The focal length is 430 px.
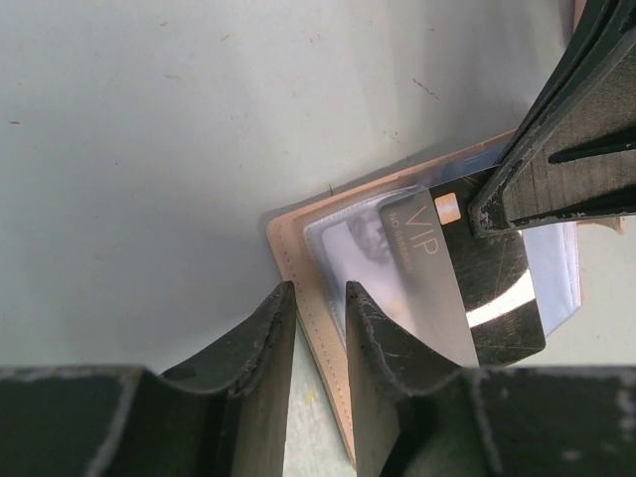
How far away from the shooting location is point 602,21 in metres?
0.141

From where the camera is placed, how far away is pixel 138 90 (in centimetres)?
13.2

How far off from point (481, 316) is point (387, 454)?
0.133 metres

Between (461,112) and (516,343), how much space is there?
0.346 feet

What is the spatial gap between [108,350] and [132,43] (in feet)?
0.307

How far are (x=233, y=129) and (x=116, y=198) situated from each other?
0.143ft

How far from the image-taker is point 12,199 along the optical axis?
117mm

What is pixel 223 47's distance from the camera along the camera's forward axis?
0.144m

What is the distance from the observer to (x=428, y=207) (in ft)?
0.549

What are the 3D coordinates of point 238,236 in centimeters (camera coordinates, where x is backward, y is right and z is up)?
(-14.6, -2.7, 0.1)

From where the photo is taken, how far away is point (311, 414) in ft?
0.518

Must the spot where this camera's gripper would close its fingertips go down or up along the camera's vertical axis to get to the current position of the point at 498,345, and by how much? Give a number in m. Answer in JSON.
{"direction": "down", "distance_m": 0.028}

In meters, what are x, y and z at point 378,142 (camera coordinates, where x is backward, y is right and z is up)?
(-0.172, 0.024, 0.039)

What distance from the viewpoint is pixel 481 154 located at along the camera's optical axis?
19.4 cm

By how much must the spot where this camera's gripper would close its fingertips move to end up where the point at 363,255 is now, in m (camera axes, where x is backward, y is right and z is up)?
(-0.013, 0.017, 0.012)

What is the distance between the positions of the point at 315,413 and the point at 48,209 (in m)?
0.112

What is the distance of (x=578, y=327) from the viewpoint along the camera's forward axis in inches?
9.14

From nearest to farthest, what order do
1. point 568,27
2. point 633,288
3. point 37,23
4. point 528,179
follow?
point 37,23
point 528,179
point 568,27
point 633,288

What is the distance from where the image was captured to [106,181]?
128 mm

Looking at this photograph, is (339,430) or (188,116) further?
(339,430)

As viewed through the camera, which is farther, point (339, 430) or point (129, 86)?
point (339, 430)

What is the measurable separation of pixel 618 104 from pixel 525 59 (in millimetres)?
91

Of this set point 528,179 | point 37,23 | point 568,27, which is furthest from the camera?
point 568,27

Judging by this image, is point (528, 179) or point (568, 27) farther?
point (568, 27)

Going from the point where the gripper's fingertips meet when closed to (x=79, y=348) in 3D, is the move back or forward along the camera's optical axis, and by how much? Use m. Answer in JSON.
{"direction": "back", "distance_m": 0.025}

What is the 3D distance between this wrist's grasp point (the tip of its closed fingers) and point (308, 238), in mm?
19

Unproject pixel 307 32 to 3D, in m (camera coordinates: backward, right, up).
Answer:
(-0.158, -0.004, 0.077)
